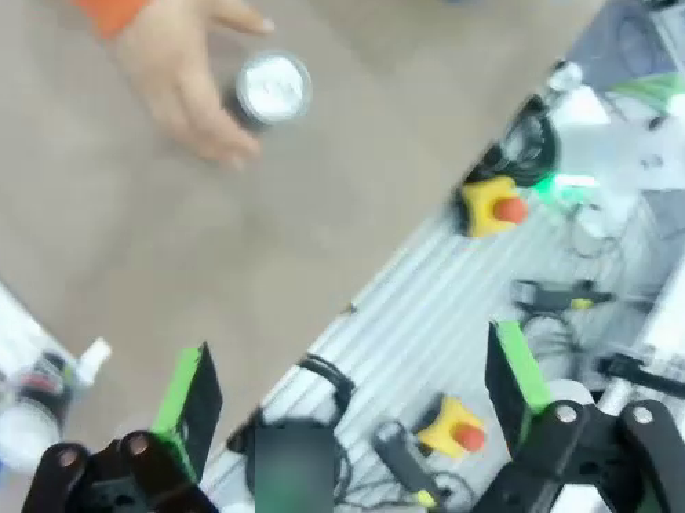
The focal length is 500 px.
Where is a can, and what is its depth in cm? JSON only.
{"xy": [272, 86], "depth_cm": 36.4}
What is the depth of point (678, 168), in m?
0.574
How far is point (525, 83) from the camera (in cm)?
62.4
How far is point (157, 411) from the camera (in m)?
0.453
